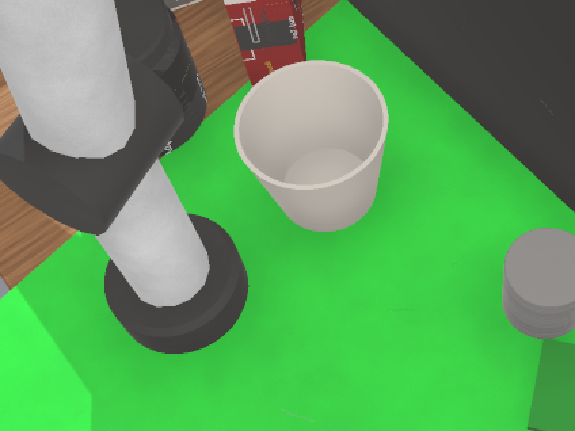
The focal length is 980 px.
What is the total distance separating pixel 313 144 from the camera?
0.641 metres

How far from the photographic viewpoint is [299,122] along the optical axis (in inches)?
24.56

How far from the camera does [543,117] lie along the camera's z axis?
55.5 centimetres

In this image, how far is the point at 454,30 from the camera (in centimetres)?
58.5

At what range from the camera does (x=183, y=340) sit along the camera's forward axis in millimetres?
576

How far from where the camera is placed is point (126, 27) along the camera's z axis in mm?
600
